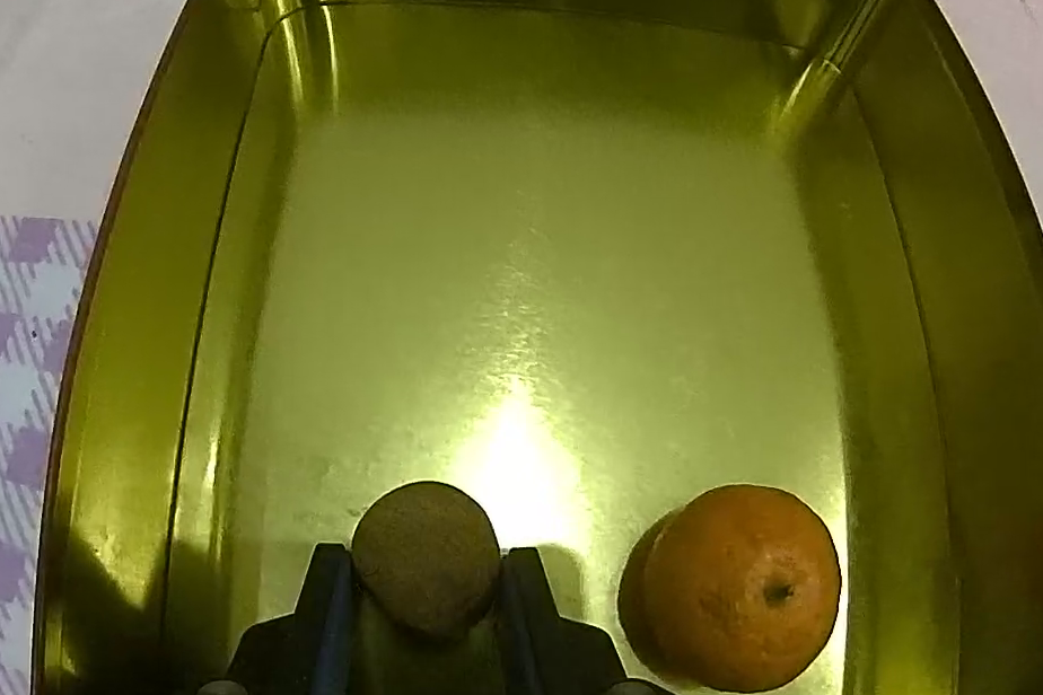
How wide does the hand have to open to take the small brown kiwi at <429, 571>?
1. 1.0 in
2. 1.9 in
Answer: 1
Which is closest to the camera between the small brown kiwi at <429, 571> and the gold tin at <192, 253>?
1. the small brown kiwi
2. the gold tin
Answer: 1
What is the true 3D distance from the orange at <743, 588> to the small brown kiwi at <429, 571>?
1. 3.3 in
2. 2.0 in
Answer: 2
